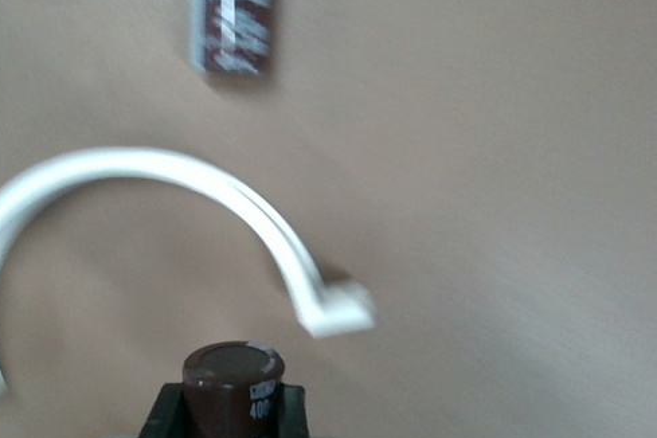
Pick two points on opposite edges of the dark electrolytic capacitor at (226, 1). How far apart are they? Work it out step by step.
Real span: about 2.7 cm
Endpoints: (194, 0), (270, 3)
Apparent span = sqrt((270 - 194)^2 + (3 - 0)^2) = 76 px
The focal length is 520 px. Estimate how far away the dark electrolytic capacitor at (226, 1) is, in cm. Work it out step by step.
Distance from the camera = focal length * real span / apparent span = 520 * 2.7 / 76 = 18.5 cm
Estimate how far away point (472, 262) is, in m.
0.221
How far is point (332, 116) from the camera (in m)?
0.213
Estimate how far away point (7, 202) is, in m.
0.210
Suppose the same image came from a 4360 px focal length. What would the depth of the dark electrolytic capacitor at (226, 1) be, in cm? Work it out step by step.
Distance from the camera = focal length * real span / apparent span = 4360 * 2.7 / 76 = 154.9 cm
